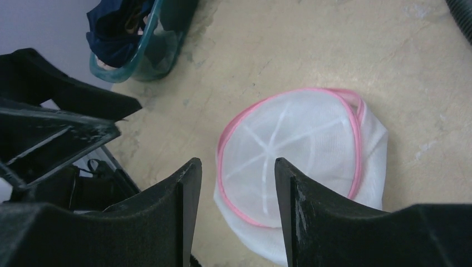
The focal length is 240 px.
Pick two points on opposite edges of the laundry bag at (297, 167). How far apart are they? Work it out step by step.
Actual size ≈ 18.2 cm
Endpoints: (222, 212), (378, 120)
Size in the image = √((378 − 222)² + (212 − 120)²) = 181 px
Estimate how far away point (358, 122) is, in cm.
20.1
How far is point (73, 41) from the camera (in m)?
0.578
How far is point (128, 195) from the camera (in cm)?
44.1
